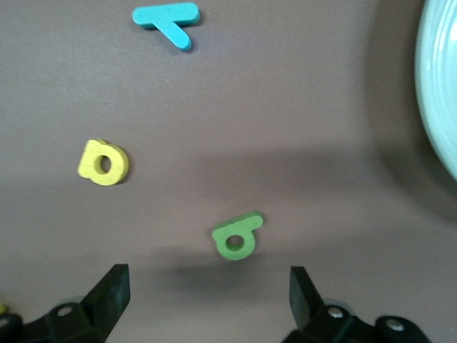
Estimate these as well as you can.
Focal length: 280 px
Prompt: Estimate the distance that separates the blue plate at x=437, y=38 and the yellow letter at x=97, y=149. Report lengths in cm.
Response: approximately 18.5 centimetres

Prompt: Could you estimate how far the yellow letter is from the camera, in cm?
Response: approximately 16.0 centimetres

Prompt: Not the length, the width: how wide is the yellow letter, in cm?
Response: approximately 2.7 centimetres

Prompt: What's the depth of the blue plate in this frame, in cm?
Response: approximately 13.0 centimetres

